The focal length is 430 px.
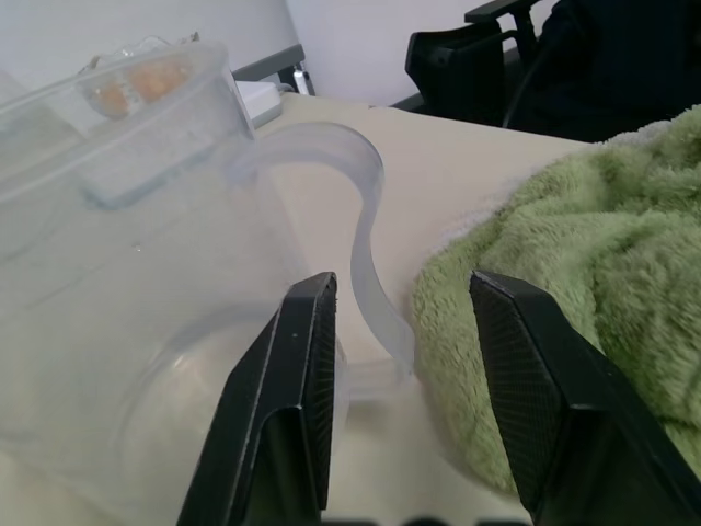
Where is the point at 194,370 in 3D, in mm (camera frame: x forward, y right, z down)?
(162, -57, 41)

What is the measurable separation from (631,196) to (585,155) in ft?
0.084

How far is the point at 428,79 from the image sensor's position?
30.62 inches

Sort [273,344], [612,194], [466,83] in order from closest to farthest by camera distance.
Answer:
1. [273,344]
2. [612,194]
3. [466,83]

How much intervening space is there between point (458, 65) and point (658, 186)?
72.4 centimetres

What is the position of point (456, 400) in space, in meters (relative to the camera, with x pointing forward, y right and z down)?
(0.108, 0.027, 0.035)

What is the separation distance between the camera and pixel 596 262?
0.106 m

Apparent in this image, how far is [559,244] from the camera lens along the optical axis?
4.57 inches

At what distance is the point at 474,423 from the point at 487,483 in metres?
0.018

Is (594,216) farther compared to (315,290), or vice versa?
(594,216)

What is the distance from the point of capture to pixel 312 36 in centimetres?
79.5

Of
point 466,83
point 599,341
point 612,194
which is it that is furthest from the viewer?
point 466,83

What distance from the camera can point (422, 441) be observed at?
0.387 ft

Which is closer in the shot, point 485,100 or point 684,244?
point 684,244

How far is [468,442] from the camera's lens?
0.104 meters

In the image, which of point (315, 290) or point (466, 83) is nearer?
point (315, 290)

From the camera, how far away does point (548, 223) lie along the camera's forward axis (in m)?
0.127

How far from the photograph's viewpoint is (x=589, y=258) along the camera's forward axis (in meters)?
0.108

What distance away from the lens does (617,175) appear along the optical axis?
13.9cm

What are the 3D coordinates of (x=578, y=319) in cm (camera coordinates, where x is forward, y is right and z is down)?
(9.8, 5.3, 1.3)

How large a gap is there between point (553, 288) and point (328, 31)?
0.808 metres

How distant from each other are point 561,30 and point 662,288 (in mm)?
899

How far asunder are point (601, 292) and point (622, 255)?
13mm
